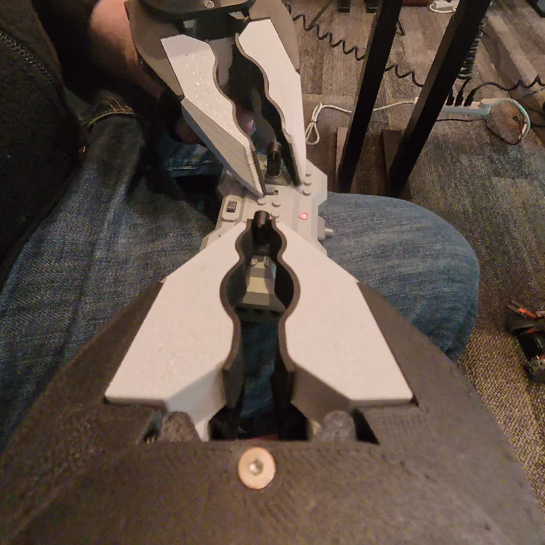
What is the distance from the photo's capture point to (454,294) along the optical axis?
215 millimetres

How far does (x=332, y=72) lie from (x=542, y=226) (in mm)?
1184

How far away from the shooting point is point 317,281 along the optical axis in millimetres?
96

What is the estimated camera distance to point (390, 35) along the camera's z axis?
2.412 ft

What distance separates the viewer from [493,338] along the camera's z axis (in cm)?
86.9

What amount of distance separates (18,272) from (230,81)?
0.549 feet

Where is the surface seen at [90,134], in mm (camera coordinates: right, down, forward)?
(-142, -109, 230)

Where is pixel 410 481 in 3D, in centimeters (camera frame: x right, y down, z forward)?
(2.1, 3.2, 5.1)

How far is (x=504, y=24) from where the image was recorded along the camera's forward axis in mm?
1830

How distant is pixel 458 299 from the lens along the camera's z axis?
0.715 ft

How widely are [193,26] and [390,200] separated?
0.177 metres

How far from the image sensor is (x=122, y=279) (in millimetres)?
162

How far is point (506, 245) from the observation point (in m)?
1.021

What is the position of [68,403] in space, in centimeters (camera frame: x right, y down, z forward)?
(-4.1, 2.6, 6.2)

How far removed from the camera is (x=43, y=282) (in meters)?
0.153

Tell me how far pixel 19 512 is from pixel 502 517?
74 millimetres

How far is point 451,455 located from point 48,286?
175 mm
